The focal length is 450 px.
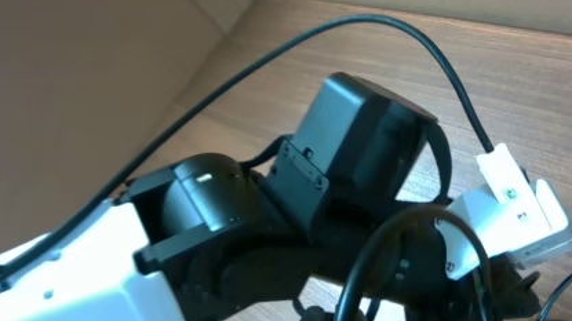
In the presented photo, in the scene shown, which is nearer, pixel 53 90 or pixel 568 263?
pixel 568 263

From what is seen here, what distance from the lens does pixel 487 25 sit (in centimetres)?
54.2

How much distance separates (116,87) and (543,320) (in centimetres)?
73.5

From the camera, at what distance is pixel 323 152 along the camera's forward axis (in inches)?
9.37

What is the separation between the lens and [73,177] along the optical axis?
0.81m

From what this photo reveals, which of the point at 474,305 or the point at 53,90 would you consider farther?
the point at 53,90

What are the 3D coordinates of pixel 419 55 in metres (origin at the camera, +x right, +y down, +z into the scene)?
(0.179, -0.140, 0.582)

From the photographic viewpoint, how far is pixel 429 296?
27.3cm

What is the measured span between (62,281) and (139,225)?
0.123 ft

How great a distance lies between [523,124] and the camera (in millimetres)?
450

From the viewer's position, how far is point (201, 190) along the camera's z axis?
22.4cm

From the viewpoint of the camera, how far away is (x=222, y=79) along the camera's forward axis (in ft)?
2.73

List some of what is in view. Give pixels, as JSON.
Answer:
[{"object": "black cable", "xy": [349, 305]}]

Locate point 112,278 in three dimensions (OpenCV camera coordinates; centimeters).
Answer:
(-7.1, 4.9, 19.2)

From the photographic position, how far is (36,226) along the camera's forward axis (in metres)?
0.80

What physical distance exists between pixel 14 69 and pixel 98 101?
12.7 centimetres

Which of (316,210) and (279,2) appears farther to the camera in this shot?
(279,2)

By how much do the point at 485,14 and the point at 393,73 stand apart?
0.451 ft
